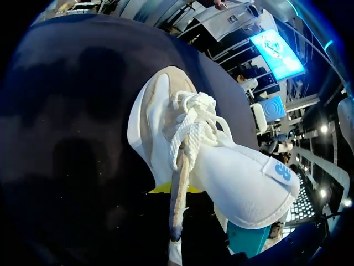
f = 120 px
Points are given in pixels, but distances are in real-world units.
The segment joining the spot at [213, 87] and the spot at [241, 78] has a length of 318.0 centimeters.
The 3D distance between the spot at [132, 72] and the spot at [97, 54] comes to 8.4 centimeters.
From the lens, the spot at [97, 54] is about 14.1 centimeters away.
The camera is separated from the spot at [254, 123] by 70.6 centimeters.
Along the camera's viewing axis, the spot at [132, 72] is 18.4 centimeters out.
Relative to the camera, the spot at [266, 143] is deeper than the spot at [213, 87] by 237.7 centimeters.
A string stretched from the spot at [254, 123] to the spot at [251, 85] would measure 336.6 centimeters.
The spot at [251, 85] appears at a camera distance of 300.5 centimeters.
